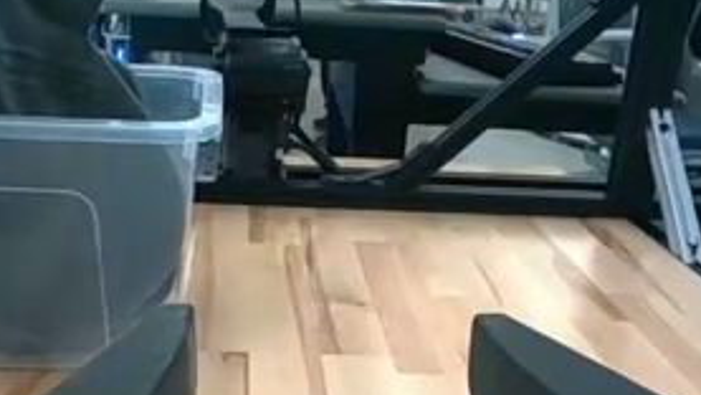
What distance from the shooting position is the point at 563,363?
90mm

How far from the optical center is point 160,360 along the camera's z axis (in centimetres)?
8.4

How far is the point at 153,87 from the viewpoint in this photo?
2.074 ft

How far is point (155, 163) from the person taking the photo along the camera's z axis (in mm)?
504

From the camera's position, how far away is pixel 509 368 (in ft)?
0.310

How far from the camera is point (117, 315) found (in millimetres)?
546

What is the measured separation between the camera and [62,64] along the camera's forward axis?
525 millimetres
